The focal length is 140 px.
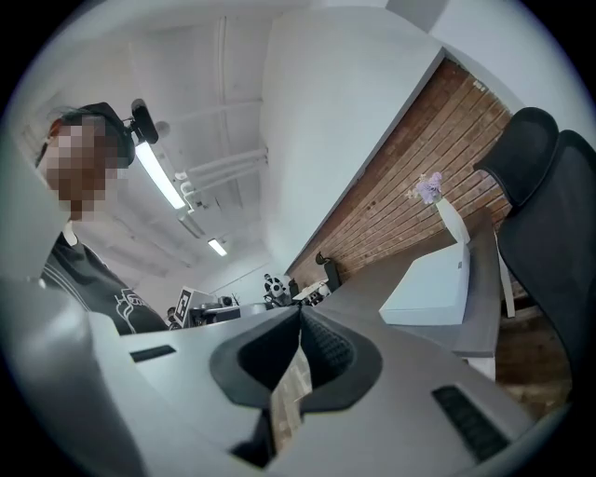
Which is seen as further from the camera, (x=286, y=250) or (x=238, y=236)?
(x=238, y=236)

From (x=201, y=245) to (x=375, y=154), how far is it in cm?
503.2

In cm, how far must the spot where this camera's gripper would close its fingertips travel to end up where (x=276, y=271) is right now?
505.9

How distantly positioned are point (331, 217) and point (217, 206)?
213.1 cm

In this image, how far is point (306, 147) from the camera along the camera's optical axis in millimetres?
1233

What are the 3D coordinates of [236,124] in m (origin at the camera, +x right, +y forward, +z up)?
(-0.918, 1.567, 1.620)

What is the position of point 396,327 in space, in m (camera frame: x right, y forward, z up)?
(0.298, 0.346, -0.279)

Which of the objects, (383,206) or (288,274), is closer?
(383,206)

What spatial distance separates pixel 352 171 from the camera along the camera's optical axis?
966 mm

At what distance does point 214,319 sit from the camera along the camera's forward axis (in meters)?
0.17

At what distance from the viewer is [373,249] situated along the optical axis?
1.28 metres

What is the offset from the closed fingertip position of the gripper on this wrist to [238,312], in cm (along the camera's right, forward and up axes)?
(-8.1, 7.0, -5.2)

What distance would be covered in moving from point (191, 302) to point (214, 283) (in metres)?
5.47

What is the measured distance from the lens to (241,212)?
347.3 centimetres

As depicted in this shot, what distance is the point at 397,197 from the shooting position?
2.879 ft

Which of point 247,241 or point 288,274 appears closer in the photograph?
point 288,274

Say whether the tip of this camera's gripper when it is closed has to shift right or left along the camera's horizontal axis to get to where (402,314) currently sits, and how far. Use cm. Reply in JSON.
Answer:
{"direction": "right", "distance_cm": 29.8}

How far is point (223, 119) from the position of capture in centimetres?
141.3

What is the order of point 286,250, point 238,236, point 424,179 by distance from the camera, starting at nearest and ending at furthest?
point 424,179, point 286,250, point 238,236

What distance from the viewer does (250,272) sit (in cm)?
485.4

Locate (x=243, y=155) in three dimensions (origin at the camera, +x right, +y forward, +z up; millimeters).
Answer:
(-841, 1806, 1226)

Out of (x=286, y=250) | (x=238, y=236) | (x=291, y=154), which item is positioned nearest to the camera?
(x=291, y=154)

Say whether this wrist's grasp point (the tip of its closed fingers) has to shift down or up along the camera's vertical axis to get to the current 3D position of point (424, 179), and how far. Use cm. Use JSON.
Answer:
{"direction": "up", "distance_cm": 29.6}

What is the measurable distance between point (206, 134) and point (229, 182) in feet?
3.26

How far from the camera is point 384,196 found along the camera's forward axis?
37.96 inches

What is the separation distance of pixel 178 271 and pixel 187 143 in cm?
488.7

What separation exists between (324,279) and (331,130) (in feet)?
7.34
